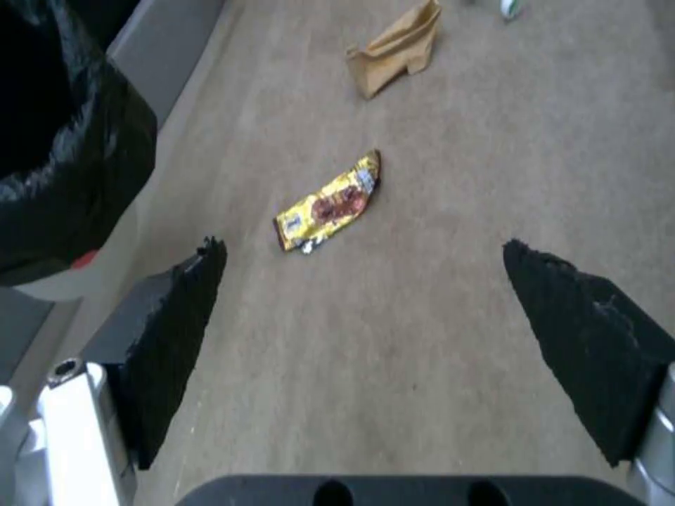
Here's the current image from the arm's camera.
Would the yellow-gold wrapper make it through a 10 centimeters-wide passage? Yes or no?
Yes.

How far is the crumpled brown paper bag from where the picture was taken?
Roughly 65 centimeters.

